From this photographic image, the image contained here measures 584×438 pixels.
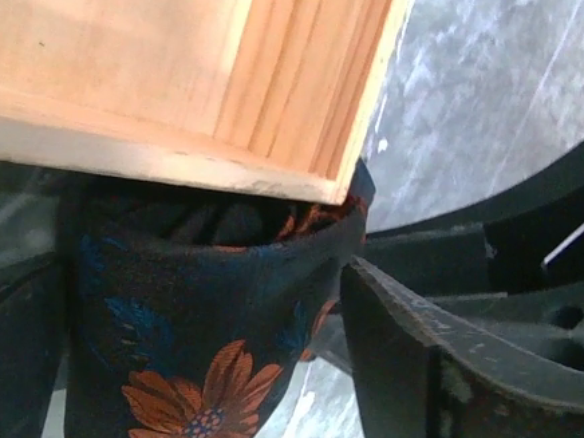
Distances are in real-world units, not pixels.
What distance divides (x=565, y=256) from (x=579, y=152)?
1.49 inches

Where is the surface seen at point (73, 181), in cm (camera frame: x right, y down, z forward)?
(-5.6, -1.0, 14.2)

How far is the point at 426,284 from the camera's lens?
22.5 cm

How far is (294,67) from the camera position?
15.5cm

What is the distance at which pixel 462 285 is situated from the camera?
22.6 cm

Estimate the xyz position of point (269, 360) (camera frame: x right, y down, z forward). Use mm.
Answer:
(-6, 34, 139)

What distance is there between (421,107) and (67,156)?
0.697 ft

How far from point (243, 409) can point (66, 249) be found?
0.06 m

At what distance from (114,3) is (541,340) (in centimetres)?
14.7

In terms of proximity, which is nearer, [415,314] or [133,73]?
[415,314]

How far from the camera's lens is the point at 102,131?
3.60 inches

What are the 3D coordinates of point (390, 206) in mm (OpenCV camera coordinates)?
(45, -6, 279)

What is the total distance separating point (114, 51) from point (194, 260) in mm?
58

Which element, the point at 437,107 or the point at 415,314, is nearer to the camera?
the point at 415,314

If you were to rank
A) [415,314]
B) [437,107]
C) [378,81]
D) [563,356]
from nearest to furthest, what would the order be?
[415,314] < [378,81] < [563,356] < [437,107]

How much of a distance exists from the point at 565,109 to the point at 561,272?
260 millimetres

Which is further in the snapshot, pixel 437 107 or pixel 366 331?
pixel 437 107

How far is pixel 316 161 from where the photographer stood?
0.15 meters

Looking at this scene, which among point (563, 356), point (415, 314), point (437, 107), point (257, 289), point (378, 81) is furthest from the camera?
point (437, 107)

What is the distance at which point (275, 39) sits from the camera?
0.16m

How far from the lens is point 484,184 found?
14.24 inches

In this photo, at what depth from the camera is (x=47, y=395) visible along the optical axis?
0.12 metres

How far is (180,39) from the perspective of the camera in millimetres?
149
